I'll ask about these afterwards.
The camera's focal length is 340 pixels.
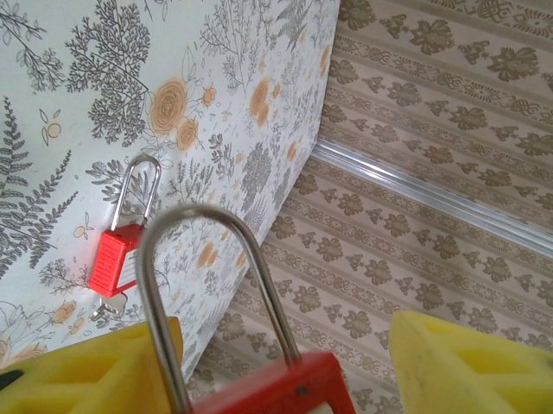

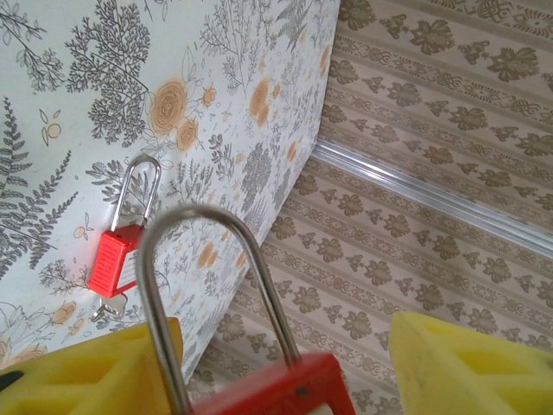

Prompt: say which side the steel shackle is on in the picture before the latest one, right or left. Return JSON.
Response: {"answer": "left"}

